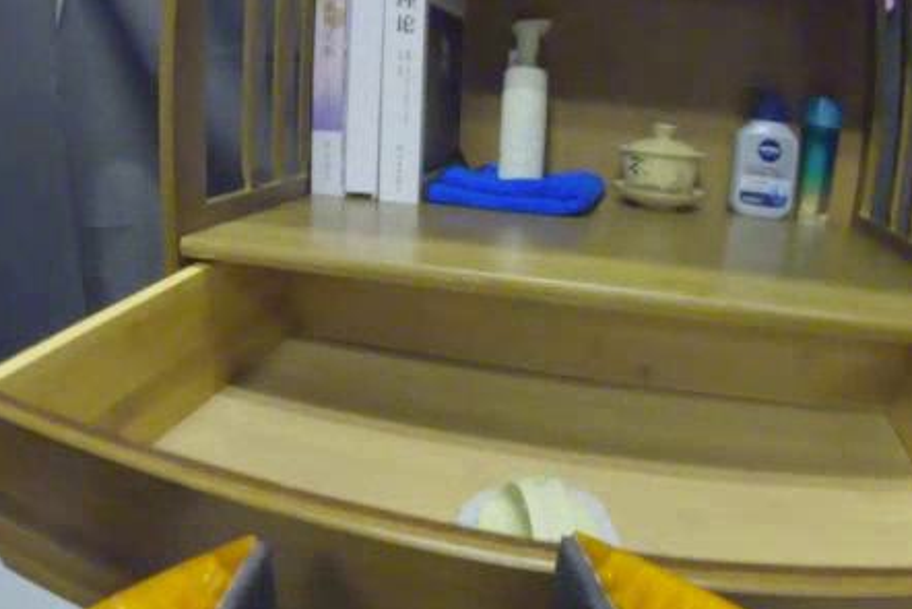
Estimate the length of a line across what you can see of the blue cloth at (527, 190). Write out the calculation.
Real span ~ 14.6 cm
Opposite edges: (430, 184), (601, 195)
Span in the image = sqrt((601 - 430)**2 + (195 - 184)**2) = 171 px
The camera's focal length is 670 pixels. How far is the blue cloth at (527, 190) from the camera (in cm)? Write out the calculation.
Depth = focal length * real span / span in the image = 670 * 14.6 / 171 = 57.2 cm
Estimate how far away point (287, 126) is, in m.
0.55
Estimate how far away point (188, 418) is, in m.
0.40
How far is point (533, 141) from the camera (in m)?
0.62
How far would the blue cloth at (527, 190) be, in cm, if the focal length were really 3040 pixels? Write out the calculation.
Depth = focal length * real span / span in the image = 3040 * 14.6 / 171 = 259.6 cm
